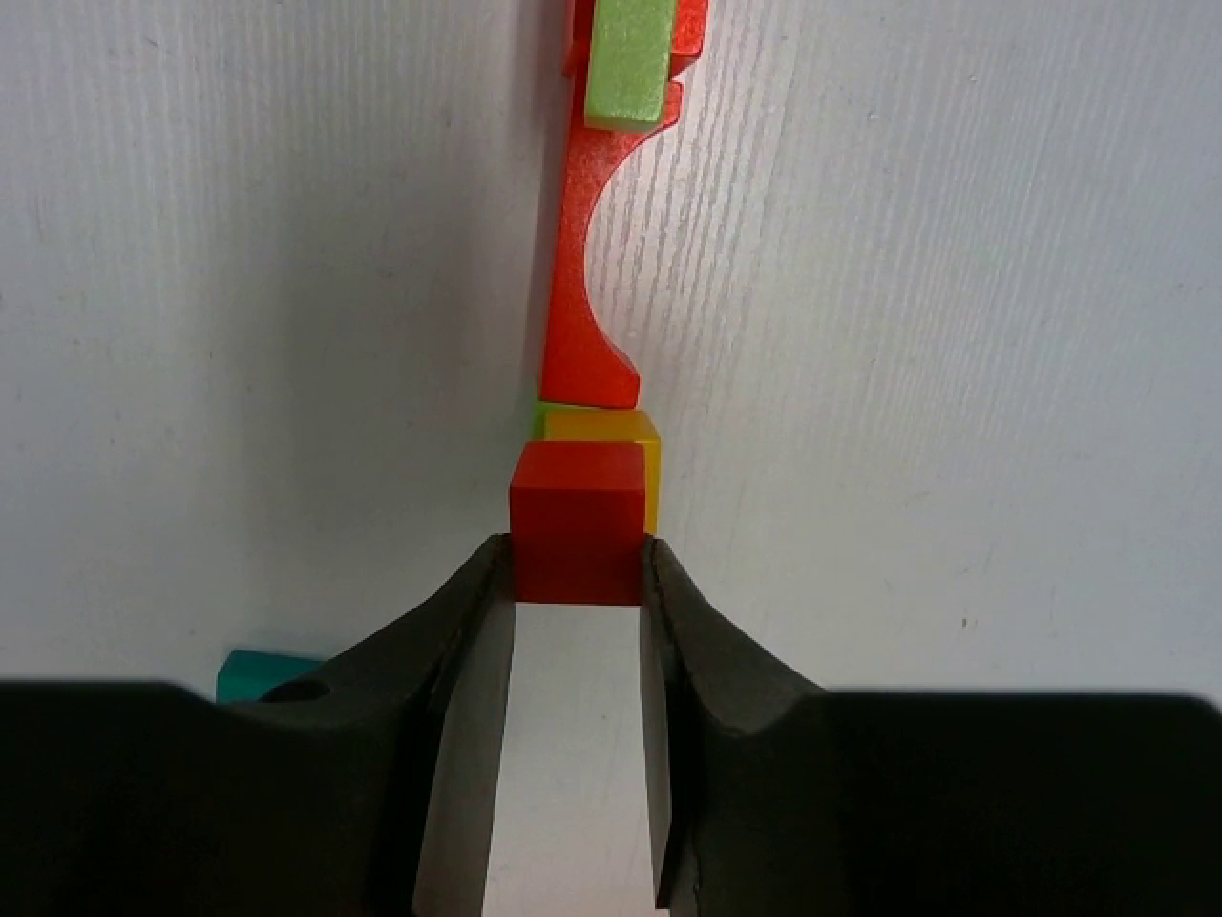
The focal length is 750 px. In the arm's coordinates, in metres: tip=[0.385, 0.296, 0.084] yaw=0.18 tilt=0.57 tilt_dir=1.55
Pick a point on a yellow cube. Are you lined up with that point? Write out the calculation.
Yellow cube: pixel (562, 425)
Spot straight below the gripper: (579, 553)
Error right in the picture ≈ -0.001 m
Error up in the picture ≈ 0.016 m
Picture right, in the arm's axes = (cos(yaw), sin(yaw)) = (cos(0.18), sin(0.18)) = (0.984, 0.179)
Picture up, in the arm's axes = (-sin(yaw), cos(yaw)) = (-0.179, 0.984)
Move = error right × picture right + error up × picture up = -0.001 × (0.984, 0.179) + 0.016 × (-0.179, 0.984) = (-0.004, 0.016) m
Target = tip + move = (0.385, 0.296) + (-0.004, 0.016) = (0.381, 0.312) m
Distance to move = √((-0.004)² + 0.016²) = 0.016 m
Lined up (within 0.02 m)? 0.016 < 0.02, so yes
